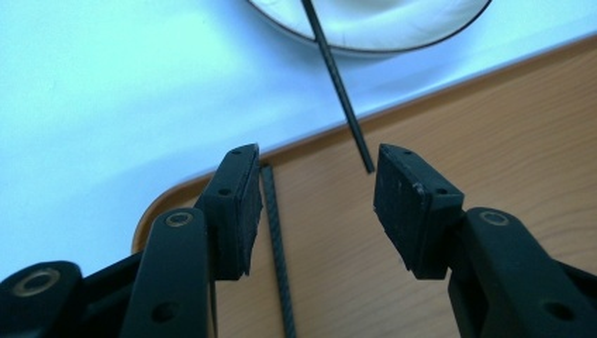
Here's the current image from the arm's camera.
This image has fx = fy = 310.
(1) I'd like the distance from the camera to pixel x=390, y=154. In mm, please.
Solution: ~99 mm
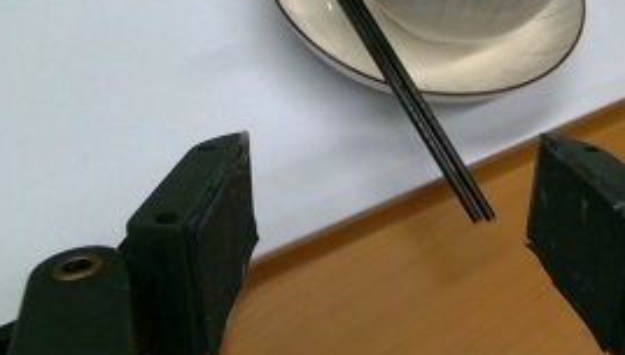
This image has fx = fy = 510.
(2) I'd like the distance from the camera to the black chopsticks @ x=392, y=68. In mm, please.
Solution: ~230 mm
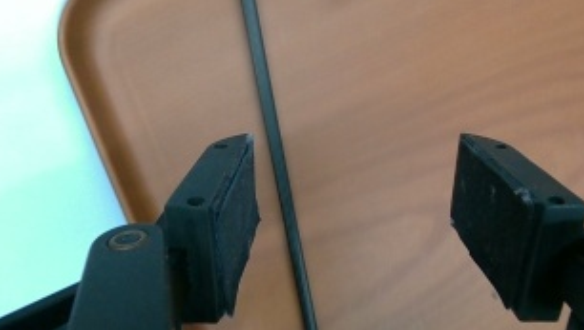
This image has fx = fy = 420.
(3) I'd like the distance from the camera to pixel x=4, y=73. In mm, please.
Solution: ~161 mm
